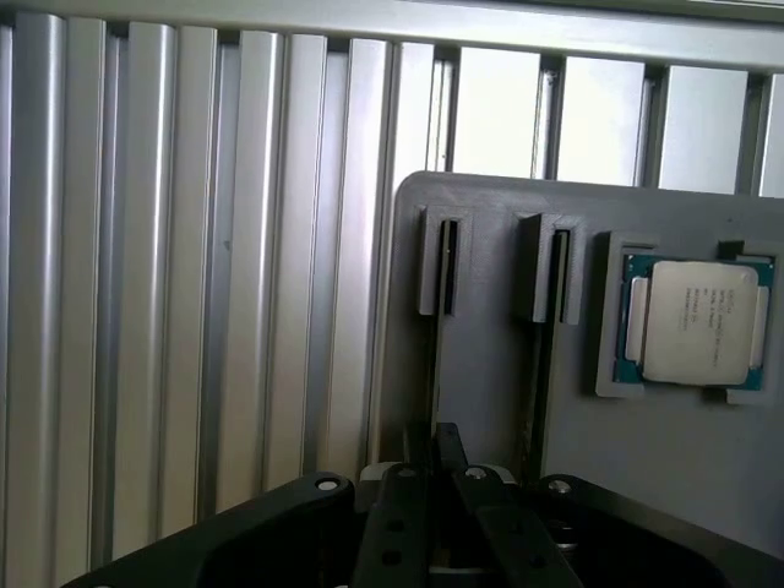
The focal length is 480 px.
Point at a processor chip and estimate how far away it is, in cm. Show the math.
Location: (701, 300)
Edges: (694, 383), (706, 263)
Span in pixels = sqrt((706 - 694)^2 + (383 - 263)^2) = 121 px
Actual span ≈ 4.1 cm
Distance from the camera = focal length * actual span / span in pixels = 480 * 4.1 / 121 = 16.3 cm
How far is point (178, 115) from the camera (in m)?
0.177
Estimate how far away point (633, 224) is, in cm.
17.5
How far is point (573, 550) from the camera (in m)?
0.097
